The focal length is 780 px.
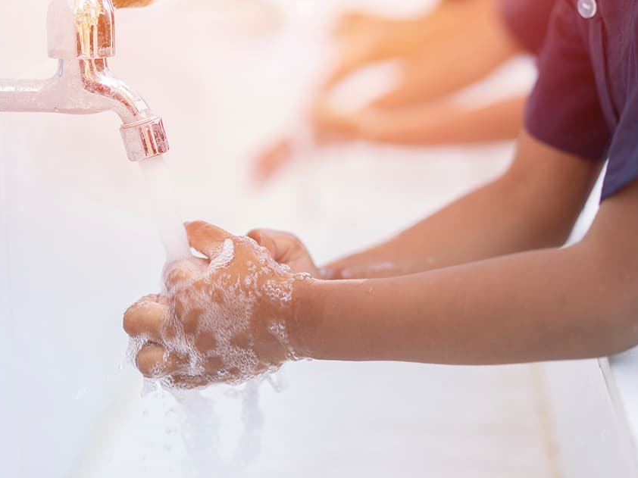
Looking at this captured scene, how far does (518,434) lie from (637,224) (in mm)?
487

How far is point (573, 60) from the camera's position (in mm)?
776

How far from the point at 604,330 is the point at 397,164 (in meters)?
1.19

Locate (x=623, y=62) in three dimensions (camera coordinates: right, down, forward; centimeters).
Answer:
(24, -14, 60)

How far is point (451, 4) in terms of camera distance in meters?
1.91

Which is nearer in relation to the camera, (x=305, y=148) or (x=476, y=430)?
(x=476, y=430)

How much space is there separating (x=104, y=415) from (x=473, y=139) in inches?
43.2

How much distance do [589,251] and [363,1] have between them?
4.94 feet

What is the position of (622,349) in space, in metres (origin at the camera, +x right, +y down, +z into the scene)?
(0.21, 0.08, 0.53)

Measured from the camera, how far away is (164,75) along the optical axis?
3.27 feet

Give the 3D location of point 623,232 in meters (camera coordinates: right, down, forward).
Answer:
(0.20, 0.00, 0.49)

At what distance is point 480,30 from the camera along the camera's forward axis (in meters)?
1.80

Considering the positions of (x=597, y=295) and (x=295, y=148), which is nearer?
(x=597, y=295)

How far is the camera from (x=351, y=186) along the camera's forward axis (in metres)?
1.61

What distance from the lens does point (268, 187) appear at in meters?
1.50

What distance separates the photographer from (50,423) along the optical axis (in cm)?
77

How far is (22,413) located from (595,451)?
501 mm

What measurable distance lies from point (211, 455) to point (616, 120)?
20.0 inches

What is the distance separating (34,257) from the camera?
0.71m

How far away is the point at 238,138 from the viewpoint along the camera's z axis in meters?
1.40

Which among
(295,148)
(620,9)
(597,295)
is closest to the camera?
(597,295)

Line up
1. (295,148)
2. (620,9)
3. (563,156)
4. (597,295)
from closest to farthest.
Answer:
(597,295) → (620,9) → (563,156) → (295,148)
